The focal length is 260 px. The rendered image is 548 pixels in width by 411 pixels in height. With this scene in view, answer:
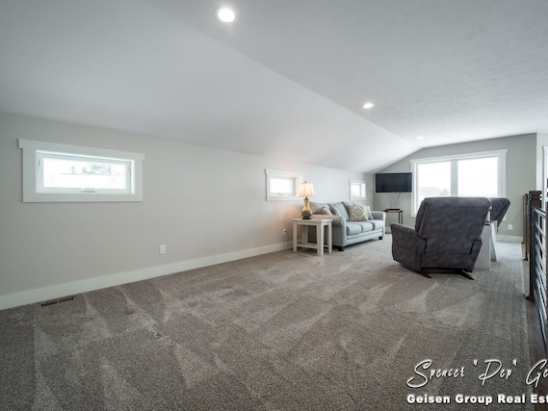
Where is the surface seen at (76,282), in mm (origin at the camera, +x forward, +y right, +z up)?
(2816, -2200, -858)

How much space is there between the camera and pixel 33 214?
2.59 m

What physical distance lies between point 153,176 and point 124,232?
0.81 m

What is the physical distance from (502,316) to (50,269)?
4342mm

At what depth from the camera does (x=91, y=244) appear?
2.93m

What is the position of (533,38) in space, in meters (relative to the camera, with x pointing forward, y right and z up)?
(2.43, 2.41, 1.55)

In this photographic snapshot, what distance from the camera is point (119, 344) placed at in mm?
1814

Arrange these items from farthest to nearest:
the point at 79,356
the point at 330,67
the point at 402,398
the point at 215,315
the point at 330,67
the point at 215,315
the point at 79,356
the point at 402,398

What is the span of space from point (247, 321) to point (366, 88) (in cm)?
320

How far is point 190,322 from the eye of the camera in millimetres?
2119

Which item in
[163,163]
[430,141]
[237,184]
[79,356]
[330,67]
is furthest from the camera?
[430,141]

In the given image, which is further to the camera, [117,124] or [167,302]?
[117,124]

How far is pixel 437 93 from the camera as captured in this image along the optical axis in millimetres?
3657

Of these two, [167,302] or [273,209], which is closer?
[167,302]

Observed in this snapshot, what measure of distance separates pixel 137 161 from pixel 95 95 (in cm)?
92

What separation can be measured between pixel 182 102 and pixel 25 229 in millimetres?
2101

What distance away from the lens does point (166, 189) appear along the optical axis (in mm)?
3568

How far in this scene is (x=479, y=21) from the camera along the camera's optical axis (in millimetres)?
2156

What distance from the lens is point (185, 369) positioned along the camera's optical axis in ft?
5.04

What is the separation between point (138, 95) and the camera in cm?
274

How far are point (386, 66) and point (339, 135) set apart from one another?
88.3 inches

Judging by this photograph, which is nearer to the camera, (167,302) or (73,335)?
(73,335)

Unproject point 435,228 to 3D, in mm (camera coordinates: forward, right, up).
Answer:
(3264, 2039, -291)
